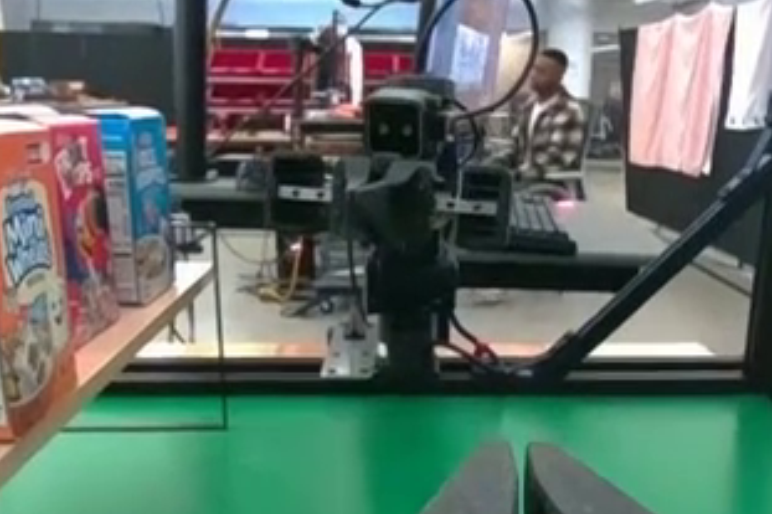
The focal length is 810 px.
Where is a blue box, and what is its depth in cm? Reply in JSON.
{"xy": [137, 189], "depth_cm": 51.7}
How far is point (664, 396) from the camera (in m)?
0.794
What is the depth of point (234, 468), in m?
0.626
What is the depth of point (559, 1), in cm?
534.9
